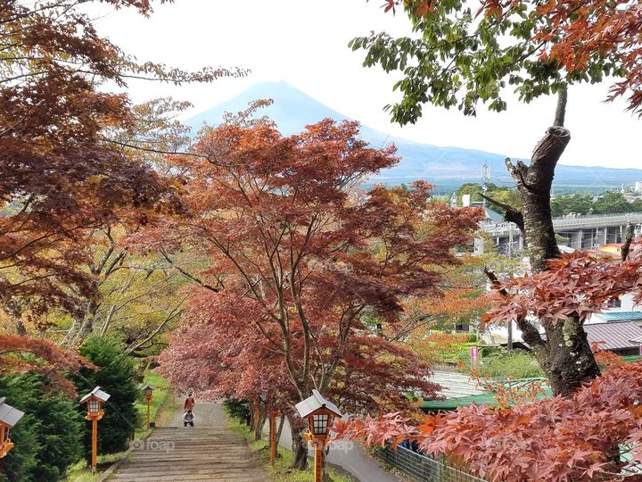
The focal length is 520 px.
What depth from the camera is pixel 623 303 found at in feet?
89.7

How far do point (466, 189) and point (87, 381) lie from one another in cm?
2227

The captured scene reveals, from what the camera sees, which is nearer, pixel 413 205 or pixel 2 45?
pixel 2 45

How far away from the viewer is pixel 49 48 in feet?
12.9

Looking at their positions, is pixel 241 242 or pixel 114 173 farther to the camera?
pixel 241 242

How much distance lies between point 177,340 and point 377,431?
9.86m

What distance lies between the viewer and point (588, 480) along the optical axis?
1.91 m

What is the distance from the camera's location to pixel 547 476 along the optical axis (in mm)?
1730

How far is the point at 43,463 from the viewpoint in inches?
323

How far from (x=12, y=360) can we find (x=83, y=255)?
5.43 ft

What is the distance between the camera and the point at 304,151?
690 cm

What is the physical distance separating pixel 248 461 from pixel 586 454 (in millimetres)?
9941

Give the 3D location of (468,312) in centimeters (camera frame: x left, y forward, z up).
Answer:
(-480, 1700, -233)

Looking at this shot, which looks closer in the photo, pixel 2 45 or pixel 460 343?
pixel 2 45

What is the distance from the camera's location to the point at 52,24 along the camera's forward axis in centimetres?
386

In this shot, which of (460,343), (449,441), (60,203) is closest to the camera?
(449,441)

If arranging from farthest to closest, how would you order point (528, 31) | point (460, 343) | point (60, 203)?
1. point (460, 343)
2. point (528, 31)
3. point (60, 203)

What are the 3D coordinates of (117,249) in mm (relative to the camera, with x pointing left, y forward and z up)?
(4564, 11579, -190)

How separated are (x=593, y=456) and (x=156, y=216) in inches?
225

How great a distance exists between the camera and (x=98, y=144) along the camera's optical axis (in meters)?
4.37

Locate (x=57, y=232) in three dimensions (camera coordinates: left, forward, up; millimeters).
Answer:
(2462, 4822, 79)

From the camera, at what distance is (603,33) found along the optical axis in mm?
2183

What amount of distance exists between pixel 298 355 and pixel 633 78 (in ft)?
24.7
